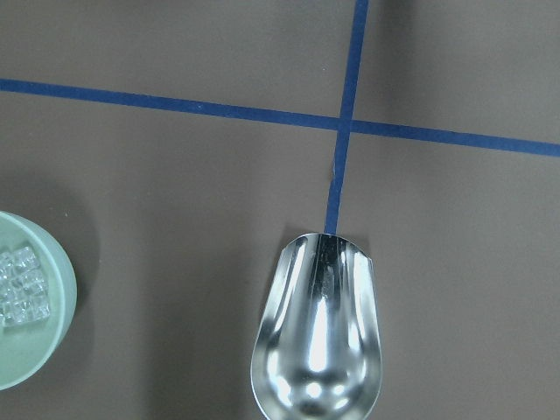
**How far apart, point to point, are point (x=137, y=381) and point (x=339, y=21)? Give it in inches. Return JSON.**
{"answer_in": 13.4}

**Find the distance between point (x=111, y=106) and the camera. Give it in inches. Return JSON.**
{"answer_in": 13.0}

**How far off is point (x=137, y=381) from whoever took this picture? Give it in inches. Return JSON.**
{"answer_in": 13.4}

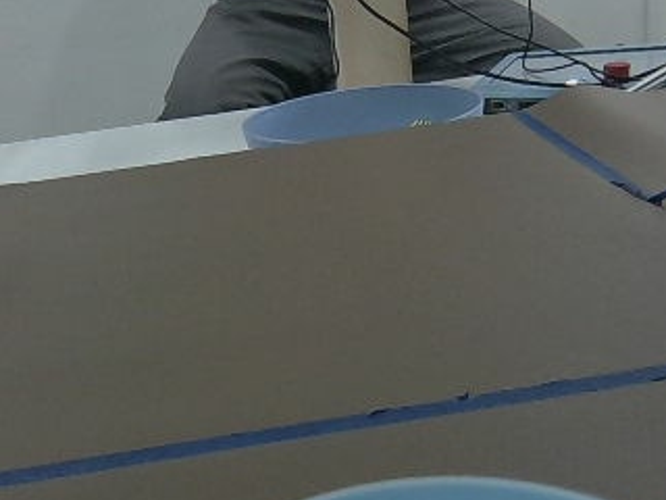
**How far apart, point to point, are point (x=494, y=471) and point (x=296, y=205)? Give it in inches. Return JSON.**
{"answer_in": 11.7}

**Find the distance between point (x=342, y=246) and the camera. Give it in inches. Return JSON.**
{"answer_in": 19.0}

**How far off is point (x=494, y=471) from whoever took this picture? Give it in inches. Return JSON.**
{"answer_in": 11.2}

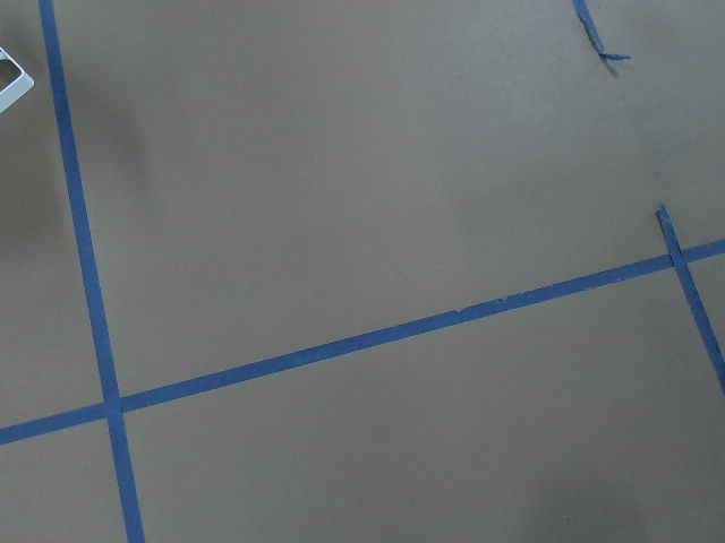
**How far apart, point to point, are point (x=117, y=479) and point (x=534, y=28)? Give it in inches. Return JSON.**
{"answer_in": 17.3}

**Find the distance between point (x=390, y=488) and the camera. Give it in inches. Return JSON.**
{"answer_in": 13.3}

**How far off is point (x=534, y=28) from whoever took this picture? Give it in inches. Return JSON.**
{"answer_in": 16.2}

